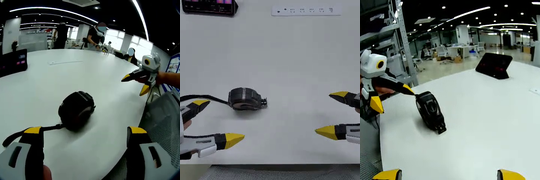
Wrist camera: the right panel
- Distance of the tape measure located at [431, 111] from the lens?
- 266mm
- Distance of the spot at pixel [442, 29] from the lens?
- 5664mm
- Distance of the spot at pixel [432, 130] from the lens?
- 279mm
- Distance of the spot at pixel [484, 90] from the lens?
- 447mm
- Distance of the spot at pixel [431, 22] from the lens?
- 5087mm
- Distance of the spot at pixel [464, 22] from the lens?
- 5450mm
